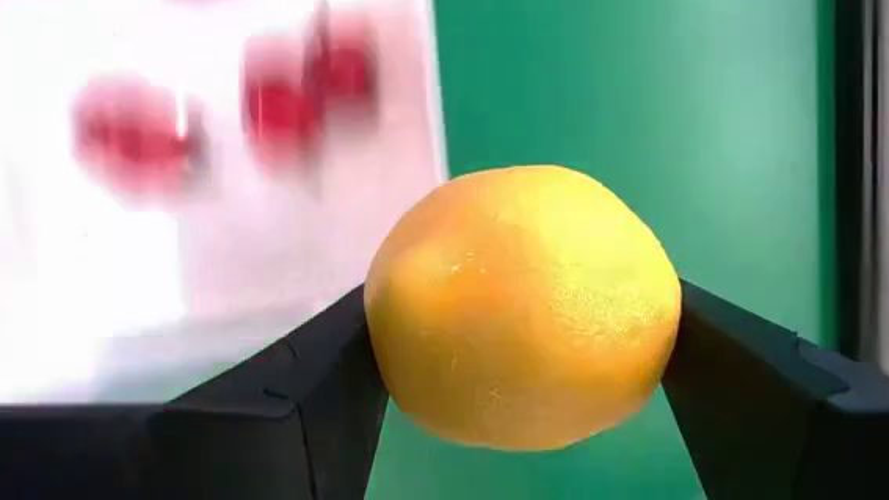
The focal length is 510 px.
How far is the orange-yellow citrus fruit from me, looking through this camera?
roughly 7.8 cm

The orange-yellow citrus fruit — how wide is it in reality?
roughly 5.3 cm

